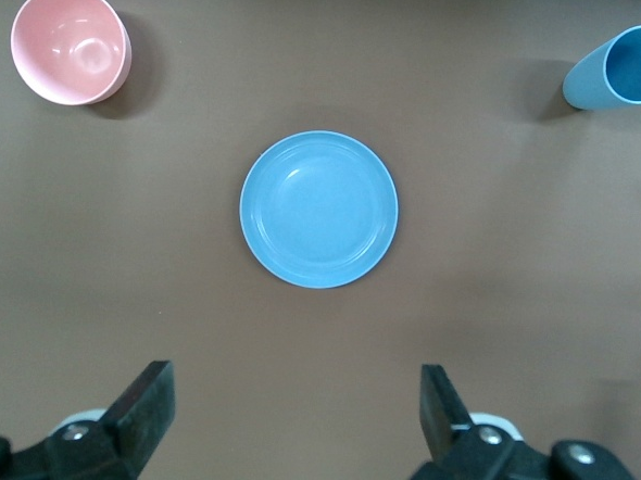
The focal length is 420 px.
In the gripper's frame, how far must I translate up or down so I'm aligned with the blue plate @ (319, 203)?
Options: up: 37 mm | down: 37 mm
up: 37 mm
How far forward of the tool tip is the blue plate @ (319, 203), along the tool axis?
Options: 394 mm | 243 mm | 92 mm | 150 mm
394 mm
